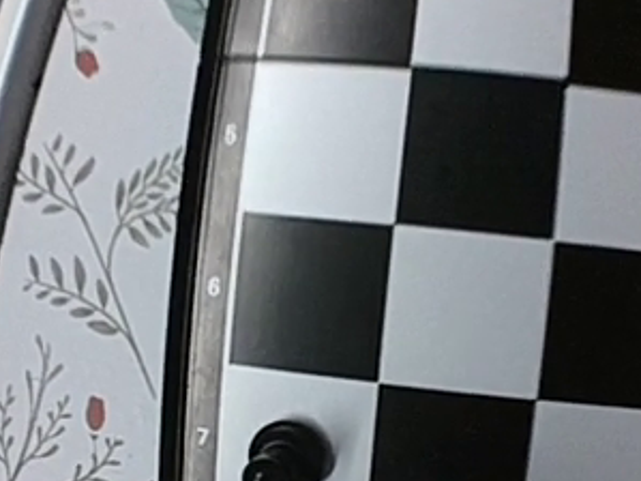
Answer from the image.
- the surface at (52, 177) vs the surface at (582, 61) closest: surface at (582, 61)
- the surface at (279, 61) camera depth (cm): 15.1
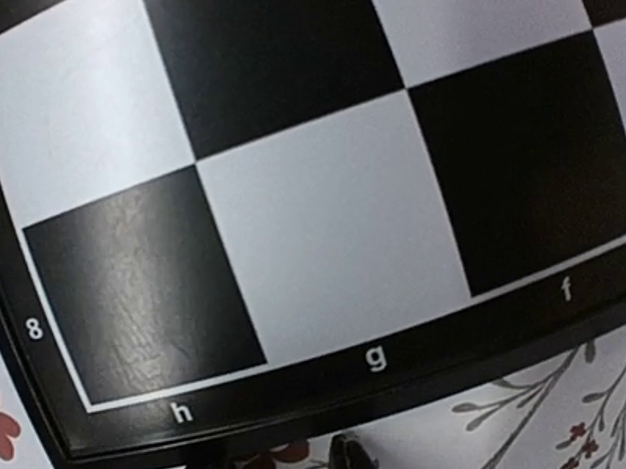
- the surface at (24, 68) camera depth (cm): 8.4
